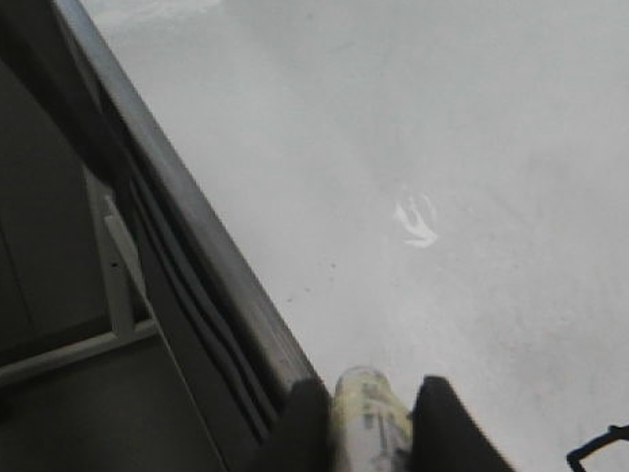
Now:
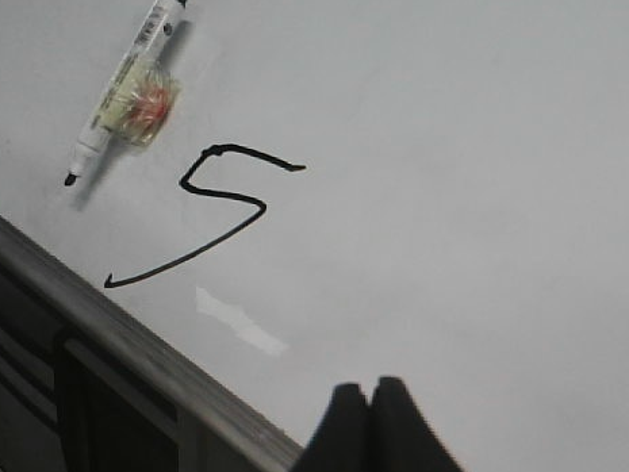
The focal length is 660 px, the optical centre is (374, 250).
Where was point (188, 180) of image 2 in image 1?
[581, 461]
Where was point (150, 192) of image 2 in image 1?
[519, 447]
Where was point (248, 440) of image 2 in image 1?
out of view
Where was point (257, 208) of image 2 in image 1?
out of view
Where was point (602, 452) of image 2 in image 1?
out of view
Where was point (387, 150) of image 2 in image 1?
out of view
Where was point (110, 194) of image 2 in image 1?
hidden
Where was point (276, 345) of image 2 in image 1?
out of view
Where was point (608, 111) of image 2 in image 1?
out of view
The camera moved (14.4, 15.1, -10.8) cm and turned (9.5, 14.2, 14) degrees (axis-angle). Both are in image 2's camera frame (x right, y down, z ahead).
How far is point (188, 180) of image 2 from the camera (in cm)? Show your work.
In image 1: (581, 461)
Lens distortion: small
Corrected for the turn = (581, 461) rotated by (-9.5, -14.2, -14) degrees = (477, 534)
Disparity in y = 534 - 180 = 354 px
Pixels from centre = 534 - 250 = 284 px
Depth = (focal length * move down - pixels from centre * move ahead) / disparity = (660 * 15.1 - 284 * (-10.8)) / 354 = (9966 - (-3067.2)) / 354 = 13033.2 / 354 = 36.8 cm
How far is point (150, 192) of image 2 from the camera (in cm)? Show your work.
In image 1: (519, 447)
Lens distortion: small
Corrected for the turn = (519, 447) rotated by (-9.5, -14.2, -14) degrees = (416, 541)
Disparity in y = 541 - 192 = 349 px
Pixels from centre = 541 - 250 = 291 px
Depth = (focal length * move down - pixels from centre * move ahead) / disparity = (660 * 15.1 - 291 * (-10.8)) / 349 = (9966 - (-3142.8)) / 349 = 13108.8 / 349 = 37.6 cm
